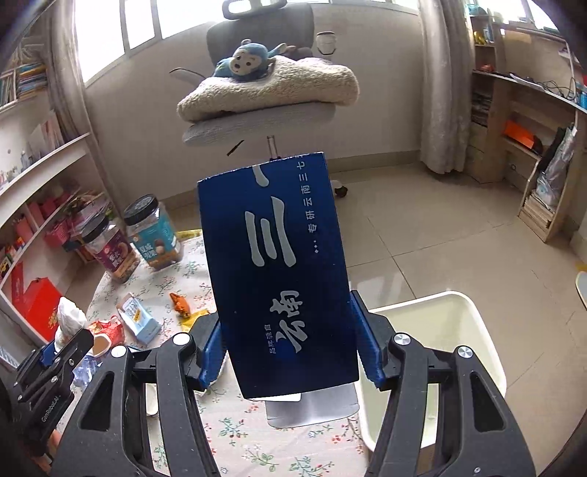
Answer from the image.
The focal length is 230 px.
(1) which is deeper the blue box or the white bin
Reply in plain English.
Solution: Depth comparison of the blue box and the white bin: the farther is the white bin.
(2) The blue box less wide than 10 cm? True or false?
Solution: true
